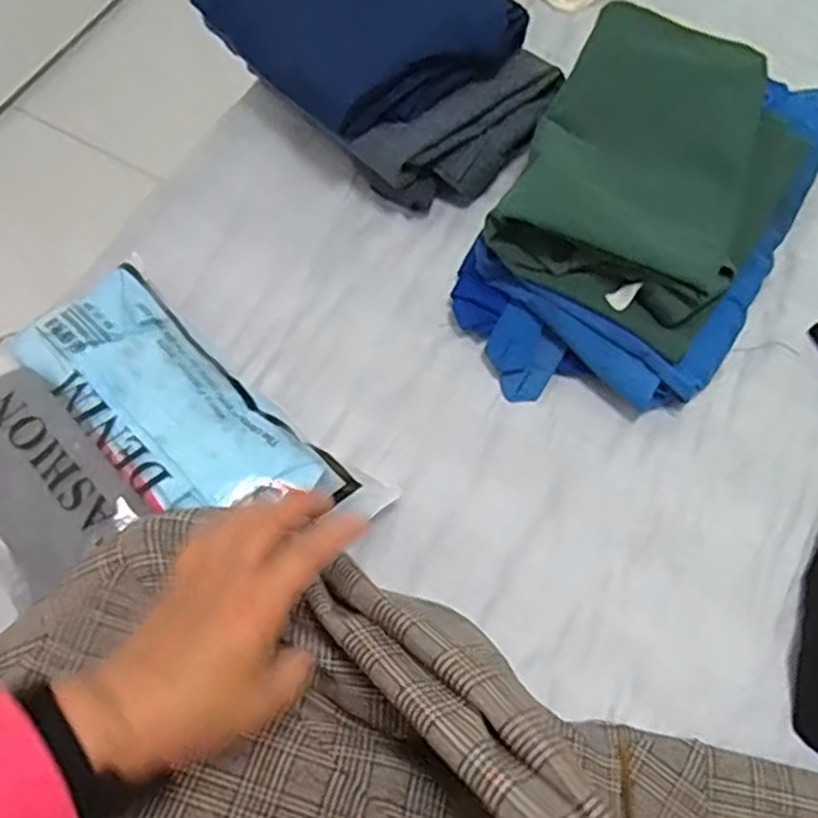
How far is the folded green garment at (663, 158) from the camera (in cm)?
65.0
